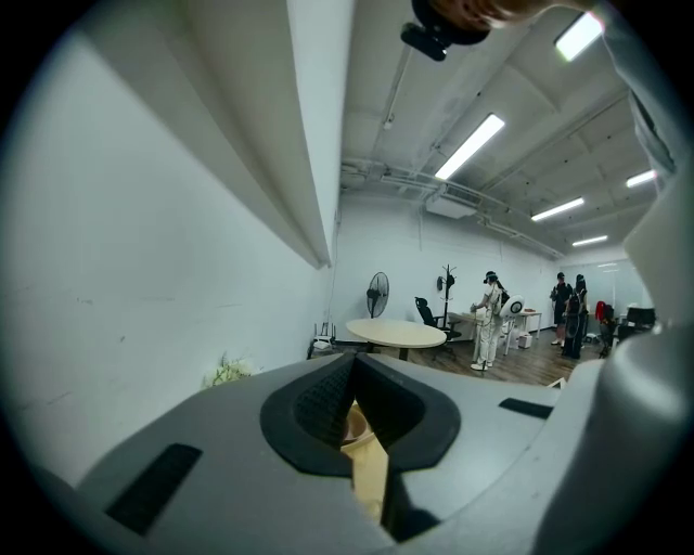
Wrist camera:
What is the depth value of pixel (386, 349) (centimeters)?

283.4

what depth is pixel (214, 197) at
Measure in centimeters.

25.6

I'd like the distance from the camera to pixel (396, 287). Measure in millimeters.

3106

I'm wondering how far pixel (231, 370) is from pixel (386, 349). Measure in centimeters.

295.2

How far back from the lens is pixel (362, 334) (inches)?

51.2

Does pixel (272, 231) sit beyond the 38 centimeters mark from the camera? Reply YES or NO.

YES.

